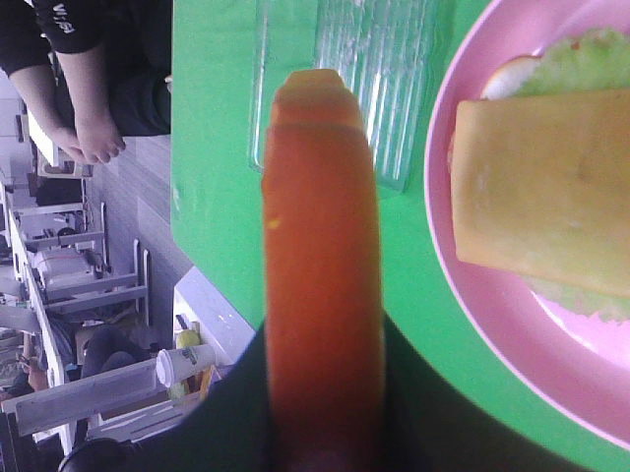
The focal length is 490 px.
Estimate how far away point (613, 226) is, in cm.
19.2
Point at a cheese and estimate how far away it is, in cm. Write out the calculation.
Location: (541, 186)
Edge pixels: (540, 96), (540, 276)
Size in the image = 276 - 96 = 180 px
Physical size ≈ 7.9 cm
Depth = focal length * physical size / size in the image = 490 * 7.9 / 180 = 21.5 cm
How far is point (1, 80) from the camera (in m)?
3.24
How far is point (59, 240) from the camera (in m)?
3.58
